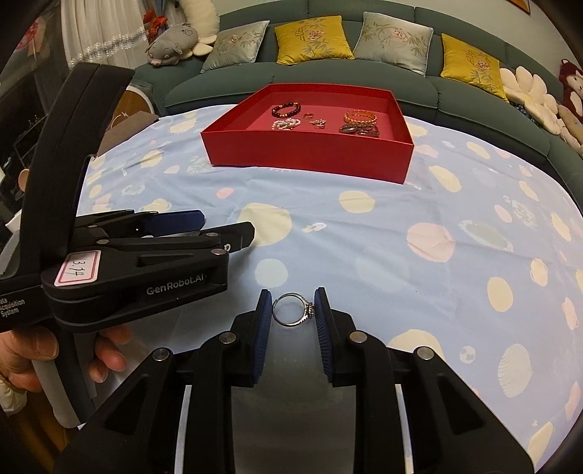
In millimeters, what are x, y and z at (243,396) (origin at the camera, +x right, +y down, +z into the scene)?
(-29, 96, 108)

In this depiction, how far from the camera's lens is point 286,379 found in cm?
11.4

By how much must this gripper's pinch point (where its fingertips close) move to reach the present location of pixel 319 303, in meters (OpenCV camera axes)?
(0.013, -0.002, -0.019)

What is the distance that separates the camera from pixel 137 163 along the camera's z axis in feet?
1.053

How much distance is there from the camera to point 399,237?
0.172 m

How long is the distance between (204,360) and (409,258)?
0.156m

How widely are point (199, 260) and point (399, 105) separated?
0.919m

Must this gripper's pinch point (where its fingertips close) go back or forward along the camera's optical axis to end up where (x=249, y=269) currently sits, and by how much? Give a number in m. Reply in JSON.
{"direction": "forward", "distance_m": 0.038}

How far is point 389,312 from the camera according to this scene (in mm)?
134

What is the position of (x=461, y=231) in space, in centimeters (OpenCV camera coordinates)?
(16.0, -0.5, 16.8)

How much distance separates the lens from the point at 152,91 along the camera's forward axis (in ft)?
3.064

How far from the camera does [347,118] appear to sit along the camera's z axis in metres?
0.319

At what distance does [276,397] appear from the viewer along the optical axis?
107 mm

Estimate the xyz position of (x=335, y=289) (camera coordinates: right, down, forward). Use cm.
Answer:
(3.0, 3.7, 15.1)

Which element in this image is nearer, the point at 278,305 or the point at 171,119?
the point at 278,305

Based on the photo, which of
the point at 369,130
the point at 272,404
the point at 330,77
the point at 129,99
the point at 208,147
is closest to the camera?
the point at 272,404

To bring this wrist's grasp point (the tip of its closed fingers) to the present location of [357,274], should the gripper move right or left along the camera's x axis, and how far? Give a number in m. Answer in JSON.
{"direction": "right", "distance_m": 0.046}

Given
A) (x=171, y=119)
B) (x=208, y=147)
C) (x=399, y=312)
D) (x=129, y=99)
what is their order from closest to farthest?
(x=399, y=312)
(x=208, y=147)
(x=171, y=119)
(x=129, y=99)

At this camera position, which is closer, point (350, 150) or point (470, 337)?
point (470, 337)

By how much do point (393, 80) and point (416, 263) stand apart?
88.2cm

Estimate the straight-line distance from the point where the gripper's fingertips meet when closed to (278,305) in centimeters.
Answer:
2.3

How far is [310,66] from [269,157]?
905 mm

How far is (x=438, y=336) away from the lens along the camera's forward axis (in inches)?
4.58

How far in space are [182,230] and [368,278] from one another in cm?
15.4

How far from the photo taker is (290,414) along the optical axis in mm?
99

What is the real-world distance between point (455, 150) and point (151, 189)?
448 millimetres

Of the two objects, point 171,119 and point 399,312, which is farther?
point 171,119
